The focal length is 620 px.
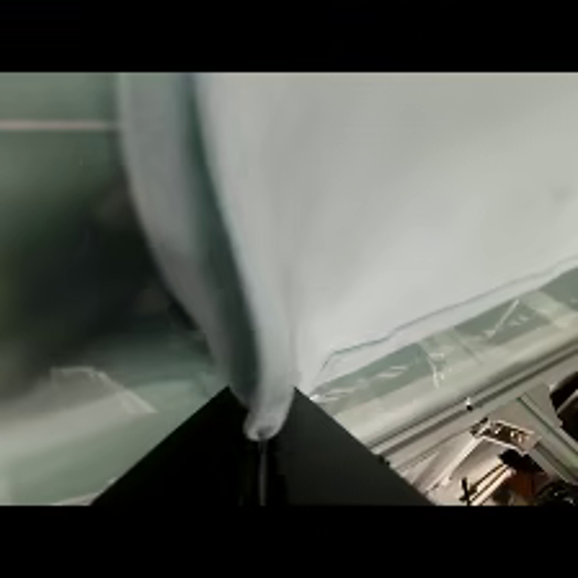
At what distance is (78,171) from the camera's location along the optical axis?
0.308ft

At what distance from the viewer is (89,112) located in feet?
0.289

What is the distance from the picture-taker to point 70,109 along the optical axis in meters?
0.087

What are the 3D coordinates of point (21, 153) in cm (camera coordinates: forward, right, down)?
(8.7, -3.5, -2.1)

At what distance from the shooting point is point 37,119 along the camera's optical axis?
8.5 centimetres

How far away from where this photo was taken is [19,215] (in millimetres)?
94

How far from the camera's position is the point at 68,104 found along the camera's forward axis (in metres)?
0.086

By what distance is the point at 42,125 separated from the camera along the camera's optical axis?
86mm

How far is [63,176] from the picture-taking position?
0.306 ft

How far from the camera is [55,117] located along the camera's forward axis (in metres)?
0.086

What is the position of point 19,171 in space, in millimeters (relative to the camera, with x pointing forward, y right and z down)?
(89, -36, -18)
